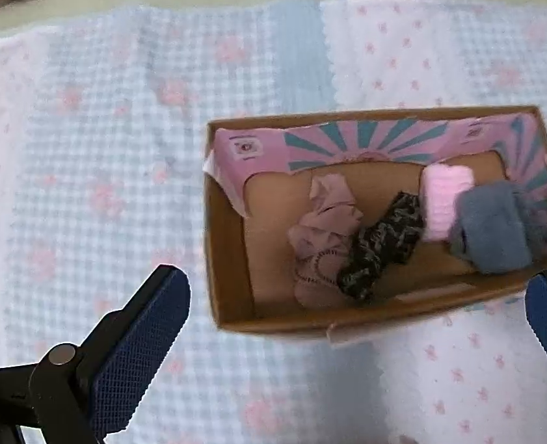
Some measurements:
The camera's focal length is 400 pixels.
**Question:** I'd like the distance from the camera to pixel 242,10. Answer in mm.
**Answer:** 489 millimetres.

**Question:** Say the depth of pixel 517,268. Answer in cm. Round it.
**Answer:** 31 centimetres.

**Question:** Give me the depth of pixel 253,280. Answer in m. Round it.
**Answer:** 0.40 metres.

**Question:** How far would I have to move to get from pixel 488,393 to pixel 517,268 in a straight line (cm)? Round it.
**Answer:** 15 centimetres.

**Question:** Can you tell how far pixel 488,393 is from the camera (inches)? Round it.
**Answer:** 14 inches.

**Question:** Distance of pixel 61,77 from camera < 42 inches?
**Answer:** Yes.

